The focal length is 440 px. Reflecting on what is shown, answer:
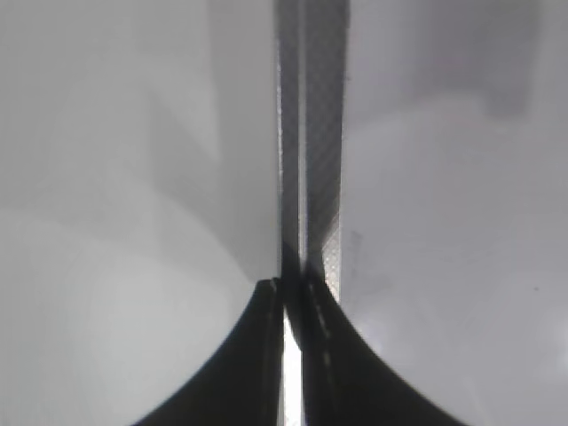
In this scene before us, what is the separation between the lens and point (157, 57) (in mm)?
117

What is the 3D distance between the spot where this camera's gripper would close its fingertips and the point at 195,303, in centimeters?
3.8

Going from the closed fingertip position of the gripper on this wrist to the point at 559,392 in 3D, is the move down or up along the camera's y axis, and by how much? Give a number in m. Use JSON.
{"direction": "down", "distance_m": 0.034}

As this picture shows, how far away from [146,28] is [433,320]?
12.4cm

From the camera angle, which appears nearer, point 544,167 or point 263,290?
point 263,290

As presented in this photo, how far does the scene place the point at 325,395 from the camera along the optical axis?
2.74 inches

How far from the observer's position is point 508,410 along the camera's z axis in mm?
159

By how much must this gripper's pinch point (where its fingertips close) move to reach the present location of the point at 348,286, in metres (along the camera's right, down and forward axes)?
(0.018, -0.007, 0.020)

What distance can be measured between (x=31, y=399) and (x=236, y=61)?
13.3cm

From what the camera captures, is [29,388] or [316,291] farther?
[29,388]

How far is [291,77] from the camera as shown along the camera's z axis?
11.2cm

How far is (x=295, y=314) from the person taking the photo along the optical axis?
12.1 centimetres

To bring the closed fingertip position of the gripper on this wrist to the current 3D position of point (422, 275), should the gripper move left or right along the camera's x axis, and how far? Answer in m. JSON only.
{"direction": "right", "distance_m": 0.042}

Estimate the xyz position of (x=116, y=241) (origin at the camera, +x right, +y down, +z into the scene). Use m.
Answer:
(-0.051, 0.013, 0.134)

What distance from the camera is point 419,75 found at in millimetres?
121

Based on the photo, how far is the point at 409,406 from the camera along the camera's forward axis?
66 millimetres

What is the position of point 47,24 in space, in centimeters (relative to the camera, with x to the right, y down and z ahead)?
(-6.1, -4.5, 11.4)

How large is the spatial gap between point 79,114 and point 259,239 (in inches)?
2.44

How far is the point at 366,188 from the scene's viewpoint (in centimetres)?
13.0

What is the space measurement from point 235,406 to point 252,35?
90mm

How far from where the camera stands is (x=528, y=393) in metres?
0.157

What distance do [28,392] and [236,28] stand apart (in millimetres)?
138

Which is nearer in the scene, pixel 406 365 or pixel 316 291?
pixel 316 291

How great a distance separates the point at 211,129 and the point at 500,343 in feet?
0.392

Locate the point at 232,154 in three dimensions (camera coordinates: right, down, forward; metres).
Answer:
(-0.015, -0.013, 0.126)
